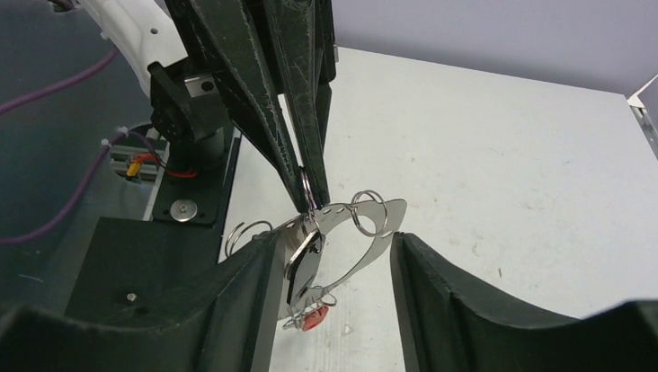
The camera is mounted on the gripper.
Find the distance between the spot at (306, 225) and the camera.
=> Maybe 16 cm.
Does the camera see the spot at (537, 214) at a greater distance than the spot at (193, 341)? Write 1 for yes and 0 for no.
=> 1
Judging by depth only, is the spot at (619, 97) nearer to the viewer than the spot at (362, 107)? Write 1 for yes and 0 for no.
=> 0
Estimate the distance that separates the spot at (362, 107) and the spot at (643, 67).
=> Looks like 56 cm.
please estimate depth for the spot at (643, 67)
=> The camera is 71 cm from the spot at (643, 67).
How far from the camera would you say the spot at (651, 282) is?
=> Roughly 52 cm from the viewpoint.
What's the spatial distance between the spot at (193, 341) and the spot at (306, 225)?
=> Estimated: 10 cm.
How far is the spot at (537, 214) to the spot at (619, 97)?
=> I get 40 cm.
